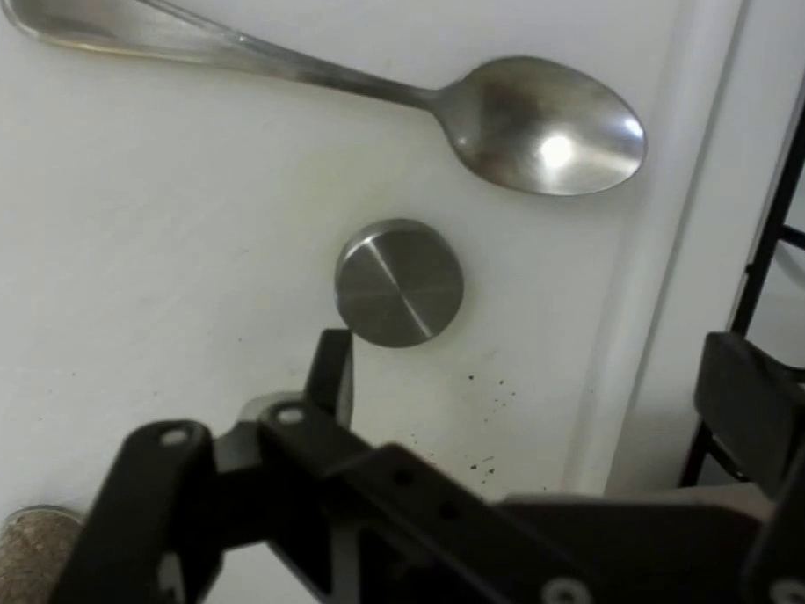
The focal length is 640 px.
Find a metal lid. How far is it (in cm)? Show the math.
Location: (398, 280)
Edge pixels: (335, 283), (463, 283)
Size in the image = 463 - 335 = 128 px
Actual size: about 4.4 cm
Distance from the camera = focal length * actual size / size in the image = 640 * 4.4 / 128 = 22.0 cm
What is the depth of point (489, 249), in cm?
23.2
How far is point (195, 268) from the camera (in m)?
0.22
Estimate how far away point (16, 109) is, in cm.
20.0
